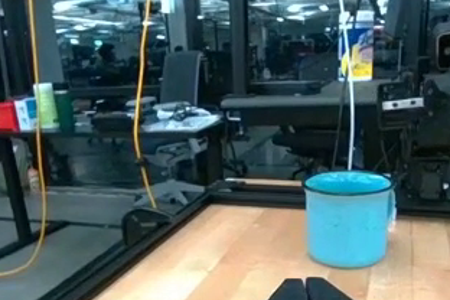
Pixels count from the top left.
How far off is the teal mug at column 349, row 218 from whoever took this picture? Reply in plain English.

The teal mug at column 349, row 218 has a depth from the camera of 53.5 cm.

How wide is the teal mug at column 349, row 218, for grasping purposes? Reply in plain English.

Side to side, the width of the teal mug at column 349, row 218 is about 9.7 cm.

